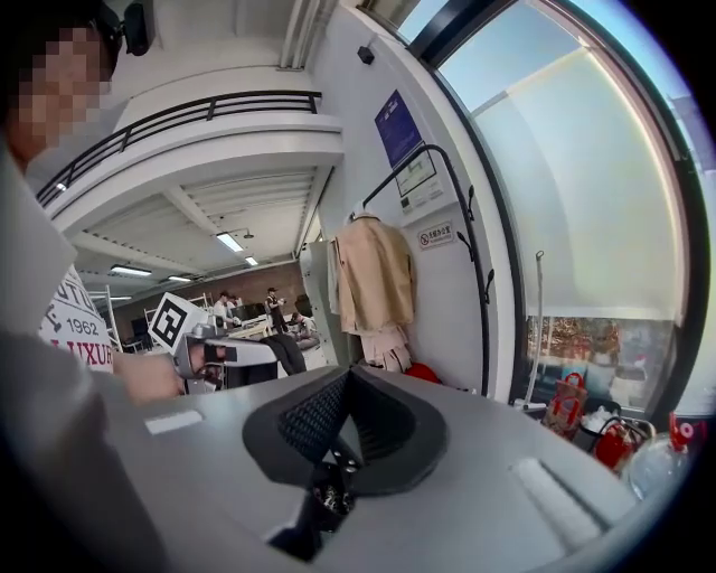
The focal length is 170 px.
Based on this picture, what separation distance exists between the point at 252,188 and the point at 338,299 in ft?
7.372

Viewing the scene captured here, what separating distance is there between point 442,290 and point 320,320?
1656 mm

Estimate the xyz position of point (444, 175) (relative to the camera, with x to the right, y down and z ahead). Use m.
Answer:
(0.437, -0.528, 0.691)

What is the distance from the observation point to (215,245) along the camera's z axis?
3.498 meters

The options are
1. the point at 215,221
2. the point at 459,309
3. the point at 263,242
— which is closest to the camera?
the point at 459,309

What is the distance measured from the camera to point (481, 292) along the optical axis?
50.1cm

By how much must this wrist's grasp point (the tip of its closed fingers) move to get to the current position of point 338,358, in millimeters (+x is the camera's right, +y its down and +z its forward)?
(-197, 861, 1834)

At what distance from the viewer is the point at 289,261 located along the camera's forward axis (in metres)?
5.481

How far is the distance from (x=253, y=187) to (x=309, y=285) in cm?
166.8

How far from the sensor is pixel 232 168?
1.274 metres

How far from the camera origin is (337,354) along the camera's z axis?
6.358ft

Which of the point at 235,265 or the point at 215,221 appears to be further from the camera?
the point at 235,265

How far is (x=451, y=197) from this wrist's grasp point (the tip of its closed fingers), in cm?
88.7

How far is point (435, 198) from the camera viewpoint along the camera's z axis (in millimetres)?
781

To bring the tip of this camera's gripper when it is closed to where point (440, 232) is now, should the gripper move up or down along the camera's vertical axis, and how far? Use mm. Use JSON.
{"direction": "up", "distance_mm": 336}

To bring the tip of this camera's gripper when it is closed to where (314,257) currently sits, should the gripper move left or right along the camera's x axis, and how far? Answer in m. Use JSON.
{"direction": "left", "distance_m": 0.455}

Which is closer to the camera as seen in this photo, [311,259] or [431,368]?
[431,368]

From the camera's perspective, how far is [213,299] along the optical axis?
484.4 cm

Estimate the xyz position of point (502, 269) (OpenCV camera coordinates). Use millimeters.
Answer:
(717, -67, 671)

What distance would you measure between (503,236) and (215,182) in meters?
2.927

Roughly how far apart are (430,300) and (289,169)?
7.525 feet

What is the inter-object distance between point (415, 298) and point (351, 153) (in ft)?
4.785

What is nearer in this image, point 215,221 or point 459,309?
point 459,309

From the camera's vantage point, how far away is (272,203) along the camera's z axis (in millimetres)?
2656

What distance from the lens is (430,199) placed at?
2.673 feet

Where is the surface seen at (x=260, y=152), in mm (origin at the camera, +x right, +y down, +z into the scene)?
(-893, -1224, 1234)

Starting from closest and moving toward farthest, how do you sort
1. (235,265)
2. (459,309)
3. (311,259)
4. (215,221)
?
1. (459,309)
2. (311,259)
3. (215,221)
4. (235,265)
